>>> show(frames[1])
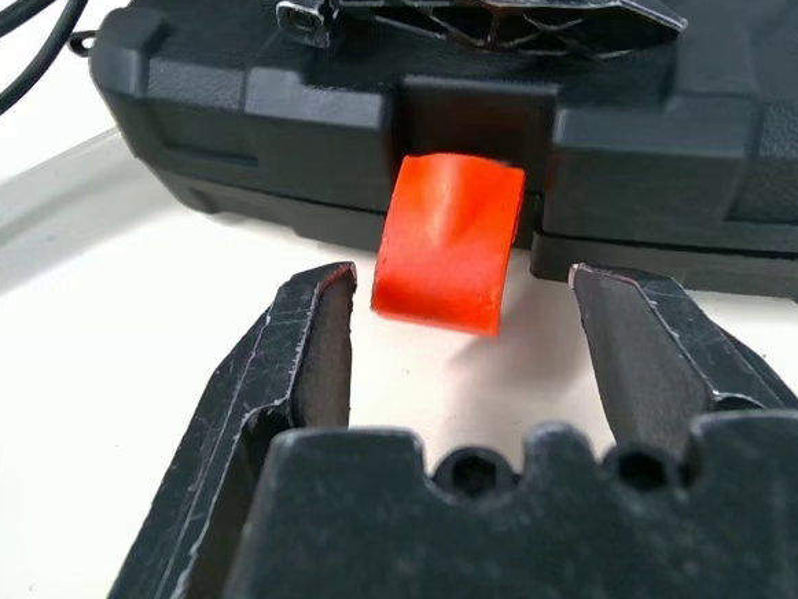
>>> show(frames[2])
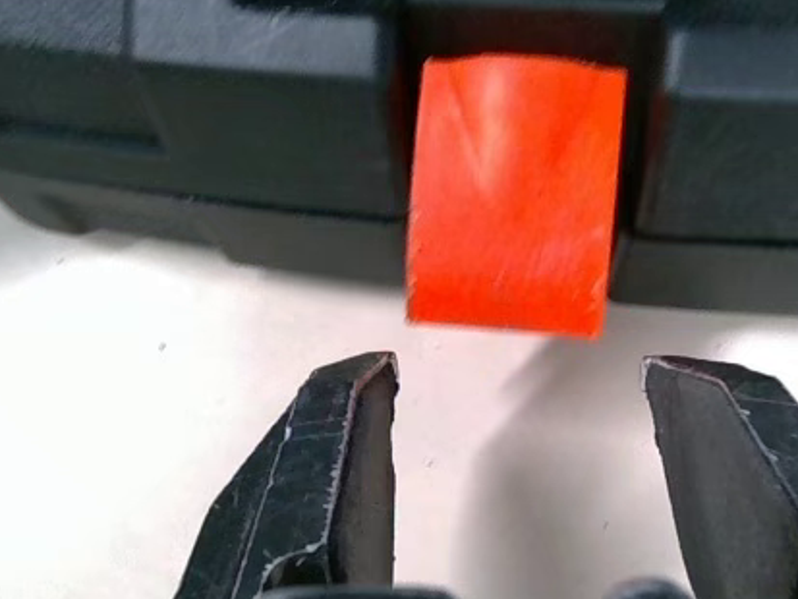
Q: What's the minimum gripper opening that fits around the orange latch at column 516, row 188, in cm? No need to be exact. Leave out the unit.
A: 3
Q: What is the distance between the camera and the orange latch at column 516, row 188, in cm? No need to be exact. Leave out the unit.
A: 10
